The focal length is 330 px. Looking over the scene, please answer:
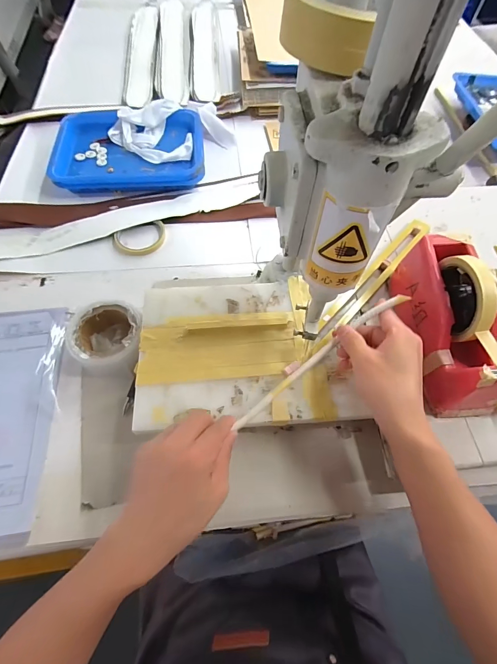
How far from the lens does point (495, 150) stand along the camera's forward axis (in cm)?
68.7

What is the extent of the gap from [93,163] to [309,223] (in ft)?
1.89

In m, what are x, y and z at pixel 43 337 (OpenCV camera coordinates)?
(-0.295, 0.008, 0.481)

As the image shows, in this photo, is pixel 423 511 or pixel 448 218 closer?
pixel 423 511

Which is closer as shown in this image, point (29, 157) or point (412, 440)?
point (412, 440)

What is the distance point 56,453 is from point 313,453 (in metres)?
0.32

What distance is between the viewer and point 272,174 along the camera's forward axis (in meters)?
0.26

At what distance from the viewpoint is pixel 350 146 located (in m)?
0.19

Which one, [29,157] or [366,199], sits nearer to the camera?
[366,199]

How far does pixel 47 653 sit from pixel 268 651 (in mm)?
254

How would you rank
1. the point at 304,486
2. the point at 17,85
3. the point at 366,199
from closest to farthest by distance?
the point at 366,199 < the point at 304,486 < the point at 17,85

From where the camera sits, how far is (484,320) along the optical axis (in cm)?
34.0

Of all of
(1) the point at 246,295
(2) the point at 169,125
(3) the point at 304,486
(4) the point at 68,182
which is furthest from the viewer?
(2) the point at 169,125

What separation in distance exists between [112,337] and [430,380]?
416mm

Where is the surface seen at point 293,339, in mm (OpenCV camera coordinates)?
(59, 9, 435)

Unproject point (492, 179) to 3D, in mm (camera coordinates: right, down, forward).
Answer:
(476, -296, 650)

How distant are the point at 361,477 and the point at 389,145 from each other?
1.204ft

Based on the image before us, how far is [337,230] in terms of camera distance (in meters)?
0.25

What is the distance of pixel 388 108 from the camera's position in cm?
18.1

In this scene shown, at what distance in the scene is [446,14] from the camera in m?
0.15

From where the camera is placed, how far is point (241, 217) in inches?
24.17

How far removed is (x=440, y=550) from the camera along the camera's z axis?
315 mm

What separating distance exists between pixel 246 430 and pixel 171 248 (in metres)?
0.34
